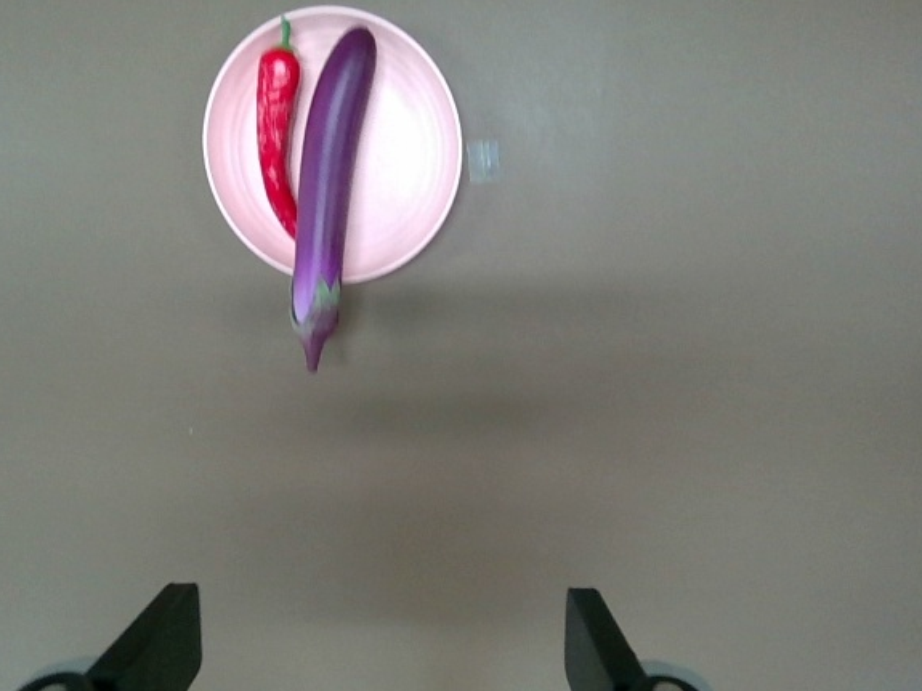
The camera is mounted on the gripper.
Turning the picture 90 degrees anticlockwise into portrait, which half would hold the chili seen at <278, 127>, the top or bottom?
bottom
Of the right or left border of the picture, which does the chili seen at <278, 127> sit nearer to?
left
